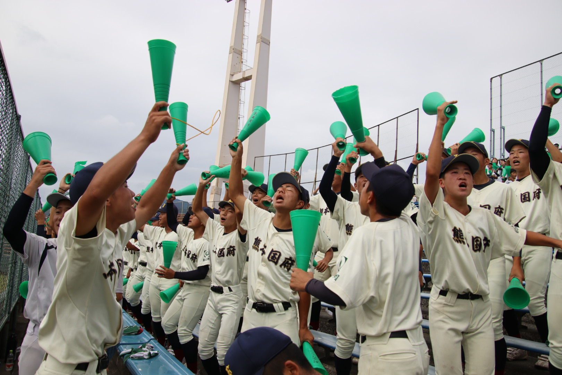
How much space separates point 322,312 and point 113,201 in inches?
227

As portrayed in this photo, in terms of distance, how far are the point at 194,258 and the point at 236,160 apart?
283cm

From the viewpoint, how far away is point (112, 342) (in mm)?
2236

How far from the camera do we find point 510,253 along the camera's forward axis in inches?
121

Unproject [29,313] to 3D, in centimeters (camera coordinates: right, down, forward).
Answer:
(-229, 114, 324)

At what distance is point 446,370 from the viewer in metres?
2.73

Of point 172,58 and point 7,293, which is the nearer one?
point 172,58

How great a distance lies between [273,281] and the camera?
359 cm

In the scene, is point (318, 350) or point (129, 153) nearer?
point (129, 153)

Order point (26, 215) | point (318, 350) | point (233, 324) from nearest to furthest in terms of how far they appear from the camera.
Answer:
point (26, 215)
point (233, 324)
point (318, 350)

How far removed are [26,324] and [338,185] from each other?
26.7 ft

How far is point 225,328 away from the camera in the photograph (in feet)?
14.0

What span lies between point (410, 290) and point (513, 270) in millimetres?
2035

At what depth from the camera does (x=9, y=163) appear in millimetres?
4855

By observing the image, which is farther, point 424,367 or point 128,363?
point 128,363

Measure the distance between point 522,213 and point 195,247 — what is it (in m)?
4.60

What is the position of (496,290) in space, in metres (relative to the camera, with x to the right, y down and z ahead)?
(2.13, 1.01, 3.53)

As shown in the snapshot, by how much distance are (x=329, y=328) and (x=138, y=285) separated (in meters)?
4.15

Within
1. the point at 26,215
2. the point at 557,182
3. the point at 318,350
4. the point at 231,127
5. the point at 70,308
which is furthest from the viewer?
the point at 231,127

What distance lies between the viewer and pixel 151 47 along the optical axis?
204 cm

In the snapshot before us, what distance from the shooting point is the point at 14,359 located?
5.41 meters

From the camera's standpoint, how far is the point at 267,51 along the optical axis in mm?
22703

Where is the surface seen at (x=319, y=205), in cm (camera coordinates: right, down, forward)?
(63, 30, 583)
